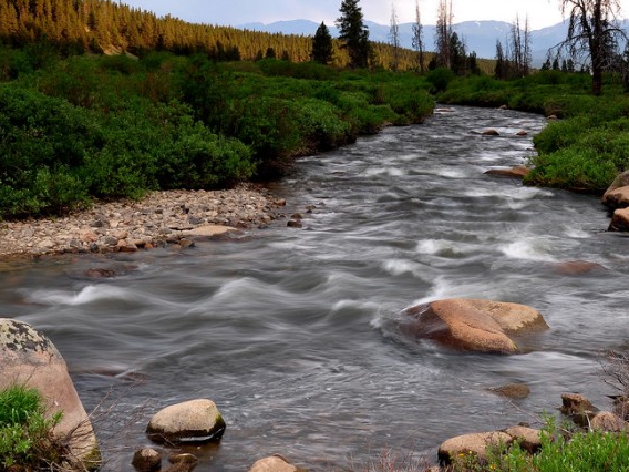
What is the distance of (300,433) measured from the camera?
248 inches

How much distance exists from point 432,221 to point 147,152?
6464 millimetres

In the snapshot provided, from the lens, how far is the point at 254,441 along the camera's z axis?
242 inches

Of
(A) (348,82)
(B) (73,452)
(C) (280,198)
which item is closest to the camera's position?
(B) (73,452)

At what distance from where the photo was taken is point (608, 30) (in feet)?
123

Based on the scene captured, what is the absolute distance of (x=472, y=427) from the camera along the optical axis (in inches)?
249

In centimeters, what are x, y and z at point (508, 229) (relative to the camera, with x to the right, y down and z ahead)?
(384, -12, 1500)

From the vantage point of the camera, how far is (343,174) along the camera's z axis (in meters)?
21.8

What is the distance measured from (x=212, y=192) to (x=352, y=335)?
30.1ft

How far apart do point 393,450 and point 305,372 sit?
213 centimetres

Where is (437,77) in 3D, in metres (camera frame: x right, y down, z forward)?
(9.99, -12.87, 61.39)

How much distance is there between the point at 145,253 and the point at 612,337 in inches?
294

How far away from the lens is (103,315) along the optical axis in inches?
389

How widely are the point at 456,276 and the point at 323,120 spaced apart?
1609cm

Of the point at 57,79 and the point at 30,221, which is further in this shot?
the point at 57,79

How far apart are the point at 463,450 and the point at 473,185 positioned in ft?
49.6

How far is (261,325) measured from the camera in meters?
9.66

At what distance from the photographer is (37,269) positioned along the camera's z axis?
1158 centimetres

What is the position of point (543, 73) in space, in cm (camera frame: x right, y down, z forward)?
(1694, -1202, 5585)

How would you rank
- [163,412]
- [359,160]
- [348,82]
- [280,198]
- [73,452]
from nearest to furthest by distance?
[73,452] → [163,412] → [280,198] → [359,160] → [348,82]

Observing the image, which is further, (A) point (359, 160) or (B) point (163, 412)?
(A) point (359, 160)

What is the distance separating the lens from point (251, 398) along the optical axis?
7155 mm

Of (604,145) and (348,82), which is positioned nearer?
(604,145)
